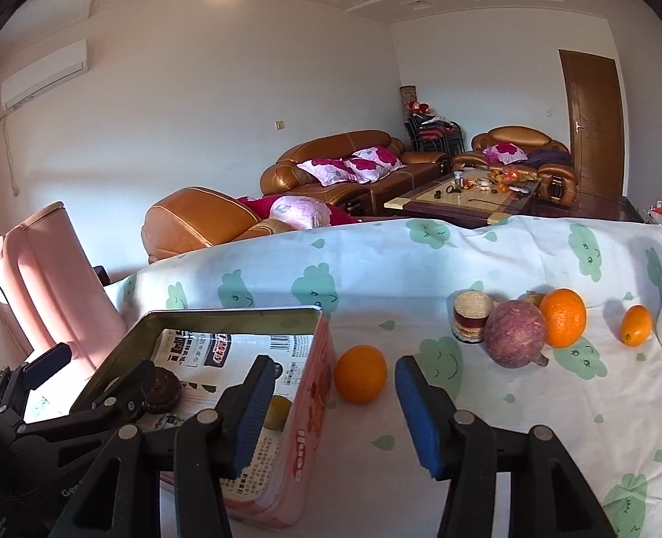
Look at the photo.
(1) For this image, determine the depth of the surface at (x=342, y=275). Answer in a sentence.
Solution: The depth is 0.26 m.
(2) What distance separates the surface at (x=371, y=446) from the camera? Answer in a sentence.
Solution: That's 0.15 m.
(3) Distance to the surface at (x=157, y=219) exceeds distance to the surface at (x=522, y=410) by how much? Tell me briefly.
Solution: About 1.12 m.
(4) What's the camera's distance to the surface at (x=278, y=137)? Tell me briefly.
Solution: Approximately 2.63 m.
